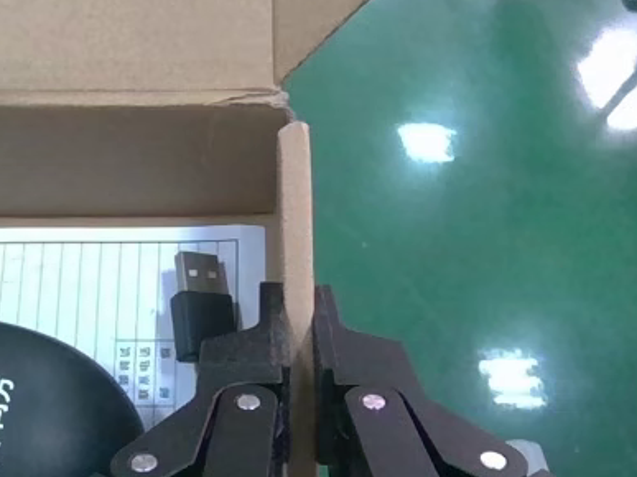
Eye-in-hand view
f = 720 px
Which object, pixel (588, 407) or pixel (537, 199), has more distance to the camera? pixel (537, 199)
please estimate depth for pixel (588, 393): roughly 1165 millimetres
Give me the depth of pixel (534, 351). roughly 1182 millimetres
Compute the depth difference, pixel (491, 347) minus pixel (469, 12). roughly -538 millimetres
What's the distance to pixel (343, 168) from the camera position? roughly 1289 millimetres
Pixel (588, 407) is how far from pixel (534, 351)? roughly 118 millimetres
